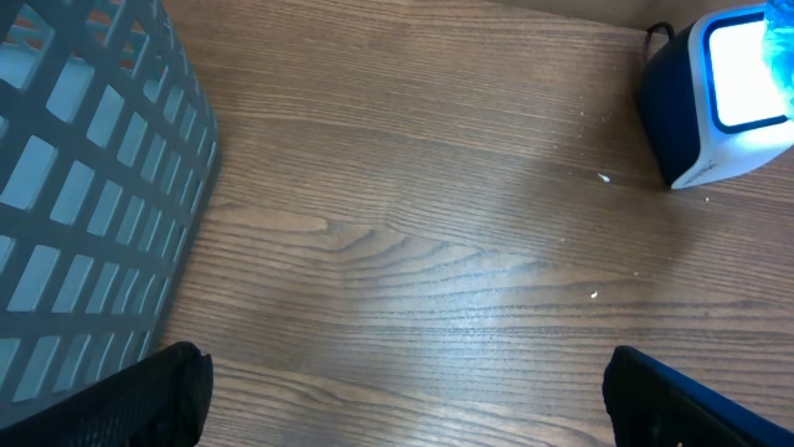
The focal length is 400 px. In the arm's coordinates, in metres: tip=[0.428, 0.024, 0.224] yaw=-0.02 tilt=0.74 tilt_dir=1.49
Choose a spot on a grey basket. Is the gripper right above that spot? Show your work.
Grey basket: at (112, 157)
Where the gripper would land: (380, 350)
Offset right in the image ≈ -0.130 m
Offset up in the image ≈ 0.087 m
Image right, in the arm's axes = (cos(yaw), sin(yaw)) = (cos(-0.02), sin(-0.02)) = (1.000, -0.020)
Image up, in the arm's axes = (-sin(yaw), cos(yaw)) = (0.020, 1.000)
Move = offset right × image right + offset up × image up = -0.130 × (1.000, -0.020) + 0.087 × (0.020, 1.000) = (-0.128, 0.090) m
Goal = tip + move = (0.428, 0.024) + (-0.128, 0.090) = (0.300, 0.114) m
Distance to move = √((-0.128)² + 0.090²) = 0.156 m
Lined up (within 0.02 m)? 0.156 ≥ 0.02, so no
